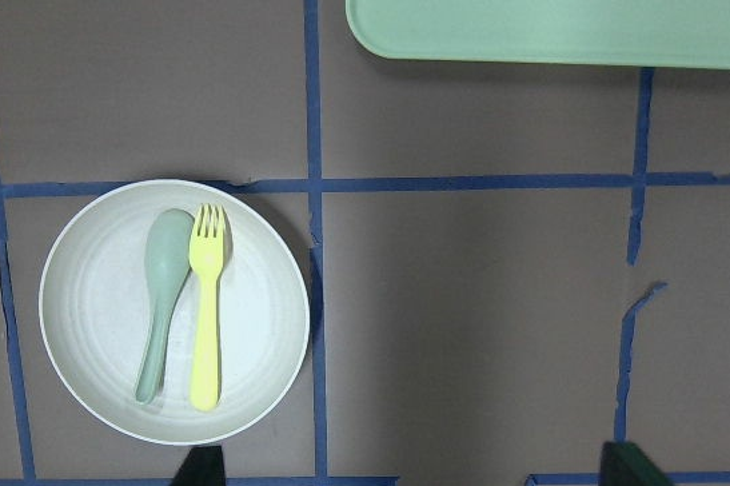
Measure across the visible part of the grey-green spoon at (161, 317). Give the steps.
True size ≈ 14.5 cm
Opposite edges: (155, 394), (171, 210)
Apparent size = √((171 − 155)² + (394 − 210)²) = 185 px
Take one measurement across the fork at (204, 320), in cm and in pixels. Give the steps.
True size ≈ 15.7 cm
Opposite edges: (201, 409), (208, 204)
Apparent size = √((208 − 201)² + (409 − 204)²) = 205 px
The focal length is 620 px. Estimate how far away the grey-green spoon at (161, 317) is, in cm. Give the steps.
Distance from the camera = focal length × true size / apparent size = 620 × 14.5 / 185 = 48.6 cm
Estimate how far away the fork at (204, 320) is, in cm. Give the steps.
Distance from the camera = focal length × true size / apparent size = 620 × 15.7 / 205 = 47.5 cm
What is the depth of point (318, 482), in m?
0.513
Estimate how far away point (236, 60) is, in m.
0.449
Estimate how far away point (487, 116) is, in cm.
45.3
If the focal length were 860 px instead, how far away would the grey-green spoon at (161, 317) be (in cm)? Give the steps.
Distance from the camera = focal length × true size / apparent size = 860 × 14.5 / 185 = 67.4 cm
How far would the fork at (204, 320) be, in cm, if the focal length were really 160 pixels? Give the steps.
Distance from the camera = focal length × true size / apparent size = 160 × 15.7 / 205 = 12.3 cm
